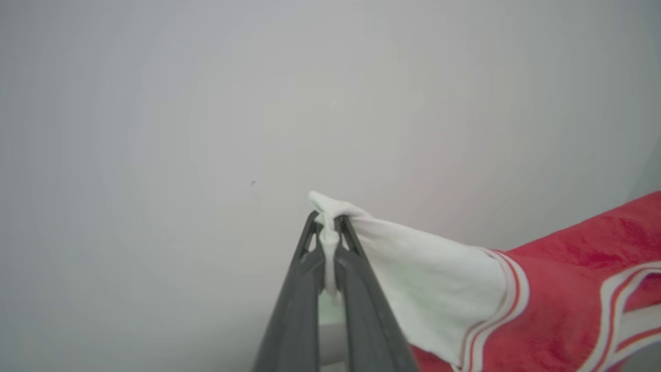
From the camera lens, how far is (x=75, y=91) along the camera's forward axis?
0.968ft

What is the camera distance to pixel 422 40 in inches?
15.42

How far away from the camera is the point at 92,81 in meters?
0.30
